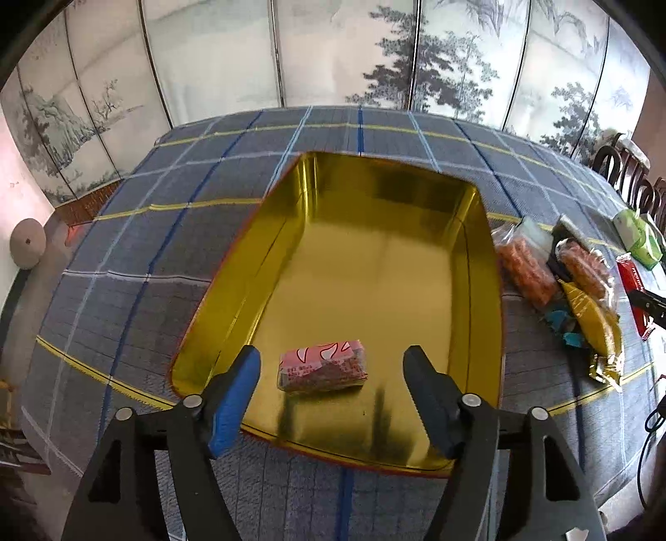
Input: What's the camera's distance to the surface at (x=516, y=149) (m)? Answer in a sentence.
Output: It's roughly 0.379 metres from the lens.
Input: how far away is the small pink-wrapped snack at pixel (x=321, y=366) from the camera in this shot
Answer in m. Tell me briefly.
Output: Estimated at 0.133 metres.
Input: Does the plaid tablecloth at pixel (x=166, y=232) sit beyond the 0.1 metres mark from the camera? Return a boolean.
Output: true
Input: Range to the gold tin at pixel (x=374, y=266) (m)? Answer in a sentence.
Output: I'd estimate 0.212 metres.
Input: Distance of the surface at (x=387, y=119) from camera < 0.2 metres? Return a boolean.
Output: false
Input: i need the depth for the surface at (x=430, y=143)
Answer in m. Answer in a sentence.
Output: I'd say 0.348 metres.
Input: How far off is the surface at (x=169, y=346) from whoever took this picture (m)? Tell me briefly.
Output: Roughly 0.171 metres.
